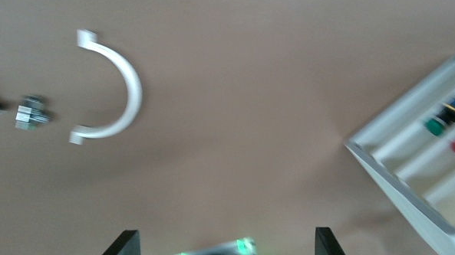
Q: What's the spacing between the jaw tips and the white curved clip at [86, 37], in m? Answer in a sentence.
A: Distance from the claw tips to the white curved clip at [86, 37] is estimated at 0.44 metres.
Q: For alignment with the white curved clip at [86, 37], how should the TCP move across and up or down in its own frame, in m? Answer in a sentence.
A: Aligning the claw with the white curved clip at [86, 37] in the gripper frame takes 0.25 metres to the left and 0.17 metres up.
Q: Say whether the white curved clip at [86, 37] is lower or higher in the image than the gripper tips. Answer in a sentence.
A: The white curved clip at [86, 37] is higher in the image.
